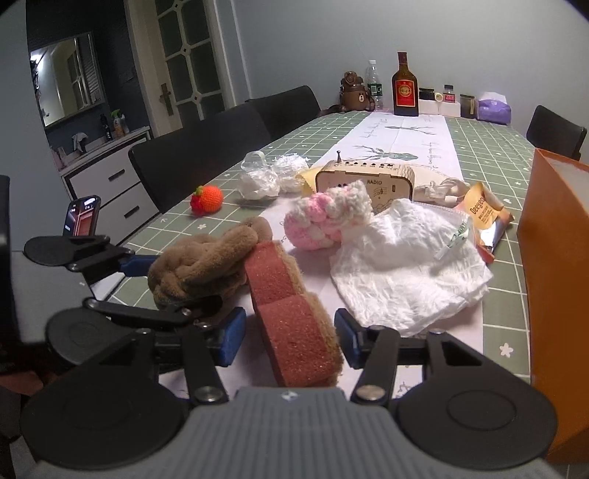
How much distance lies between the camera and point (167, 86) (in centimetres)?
154.8

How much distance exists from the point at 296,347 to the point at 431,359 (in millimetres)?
78

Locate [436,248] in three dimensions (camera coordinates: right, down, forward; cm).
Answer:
(12.5, 0.0, 21.3)

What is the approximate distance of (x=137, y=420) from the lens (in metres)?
0.040

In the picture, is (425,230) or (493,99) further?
(493,99)

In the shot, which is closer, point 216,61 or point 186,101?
point 216,61

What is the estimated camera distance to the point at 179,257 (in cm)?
19.3

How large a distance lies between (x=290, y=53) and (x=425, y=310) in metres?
1.273

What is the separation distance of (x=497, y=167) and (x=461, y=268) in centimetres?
40.7

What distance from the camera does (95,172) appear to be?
138.5cm

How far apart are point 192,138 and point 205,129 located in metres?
0.049

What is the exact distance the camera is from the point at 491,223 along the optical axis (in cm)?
24.2

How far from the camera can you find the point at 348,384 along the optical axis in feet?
0.568

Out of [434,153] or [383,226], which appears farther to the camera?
[434,153]

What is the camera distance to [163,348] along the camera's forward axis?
0.083 metres

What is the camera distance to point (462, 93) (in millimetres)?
827

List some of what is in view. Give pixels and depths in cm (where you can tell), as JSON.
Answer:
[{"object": "strawberry", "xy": [207, 199], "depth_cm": 40.1}, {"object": "liquor bottle", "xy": [405, 87], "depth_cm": 80.2}, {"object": "red-brown sponge", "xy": [291, 313], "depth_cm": 14.3}, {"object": "snack packet", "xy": [486, 217], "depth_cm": 24.7}, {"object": "white crumpled cloth", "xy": [405, 265], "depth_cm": 22.8}, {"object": "orange box", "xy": [556, 258]}]

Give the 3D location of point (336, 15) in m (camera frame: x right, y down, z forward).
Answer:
(0.195, -0.984, 0.843)
